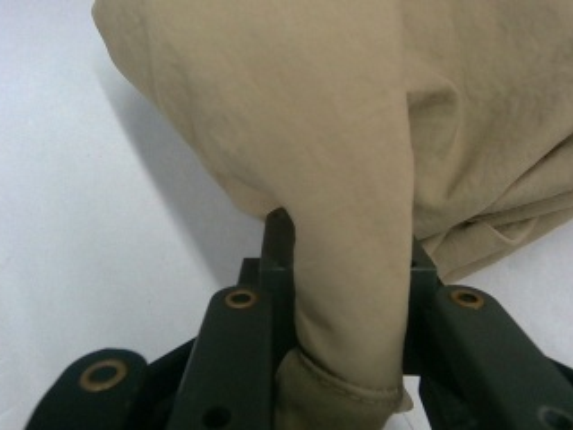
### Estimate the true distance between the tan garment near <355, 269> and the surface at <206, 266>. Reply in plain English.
Best guess: 3.0 inches.

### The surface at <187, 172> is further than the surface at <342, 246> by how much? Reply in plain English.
About 3.0 inches further away.

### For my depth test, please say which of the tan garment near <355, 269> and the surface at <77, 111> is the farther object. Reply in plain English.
The surface at <77, 111> is further away.

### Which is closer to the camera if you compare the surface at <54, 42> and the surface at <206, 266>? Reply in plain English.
The surface at <206, 266> is closest.

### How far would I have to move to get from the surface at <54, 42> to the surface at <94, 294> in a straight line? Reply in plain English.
About 4.4 inches apart.

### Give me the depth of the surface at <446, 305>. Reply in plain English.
Around 2.7 inches.

